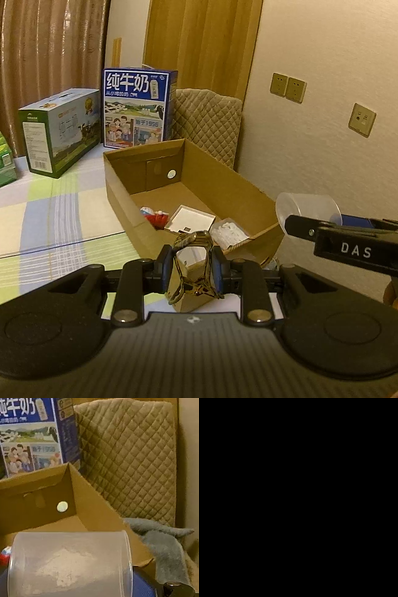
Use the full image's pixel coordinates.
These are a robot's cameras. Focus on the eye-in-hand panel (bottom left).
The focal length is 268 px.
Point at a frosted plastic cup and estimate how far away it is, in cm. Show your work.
Pixel: (70, 569)
Opposite edges: (7, 570), (132, 570)
Span in the image = 132 - 7 = 125 px
Actual span: about 6.4 cm
Depth = focal length * actual span / span in the image = 268 * 6.4 / 125 = 13.7 cm
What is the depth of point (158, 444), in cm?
85.2
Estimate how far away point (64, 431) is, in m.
0.686
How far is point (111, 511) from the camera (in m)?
0.372
